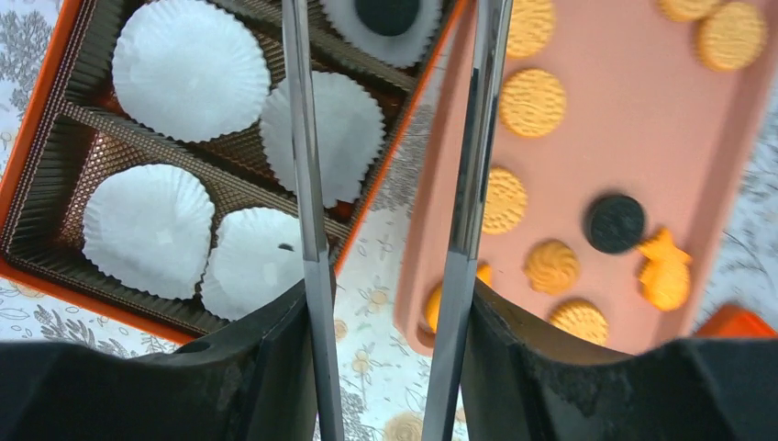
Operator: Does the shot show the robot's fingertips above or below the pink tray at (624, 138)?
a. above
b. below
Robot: b
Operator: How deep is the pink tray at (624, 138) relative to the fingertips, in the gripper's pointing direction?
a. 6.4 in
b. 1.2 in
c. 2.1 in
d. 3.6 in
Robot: a
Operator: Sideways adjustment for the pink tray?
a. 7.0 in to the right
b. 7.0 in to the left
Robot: a
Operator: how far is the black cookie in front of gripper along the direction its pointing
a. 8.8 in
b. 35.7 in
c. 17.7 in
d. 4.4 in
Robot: d
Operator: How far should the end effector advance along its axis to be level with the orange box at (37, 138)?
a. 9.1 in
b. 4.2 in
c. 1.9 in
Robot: b
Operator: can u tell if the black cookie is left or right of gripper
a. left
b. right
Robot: b
